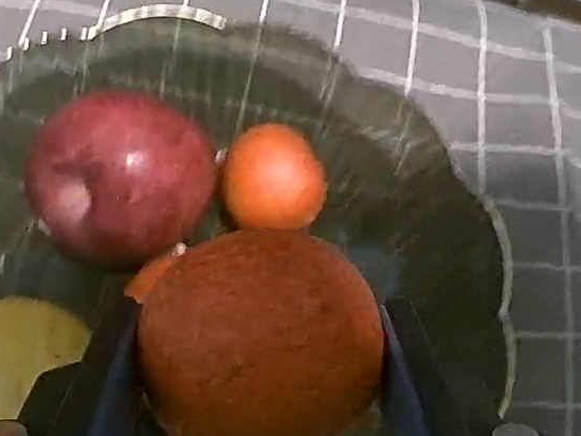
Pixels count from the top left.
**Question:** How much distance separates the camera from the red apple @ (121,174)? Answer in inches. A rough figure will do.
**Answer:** approx. 9 in

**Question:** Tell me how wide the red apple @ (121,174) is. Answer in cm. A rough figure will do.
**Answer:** approx. 7 cm

